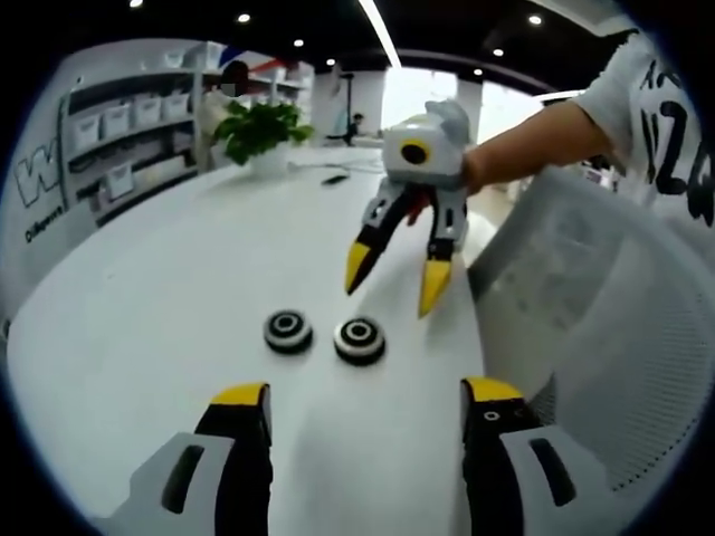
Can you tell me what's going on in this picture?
A person reaches over a white table with a hand-held gripper toward two round black-and-silver objects, with a grey mesh basket alongside and shelves and a plant in the background.
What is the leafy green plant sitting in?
A white pot
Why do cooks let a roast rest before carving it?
So it keeps more of its juices
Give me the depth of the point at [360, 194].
566mm
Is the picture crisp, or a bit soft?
A bit soft and blurry
